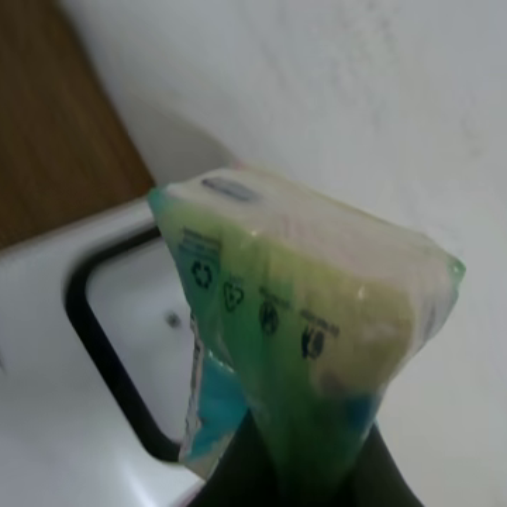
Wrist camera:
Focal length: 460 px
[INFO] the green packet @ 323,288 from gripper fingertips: 3.9 cm
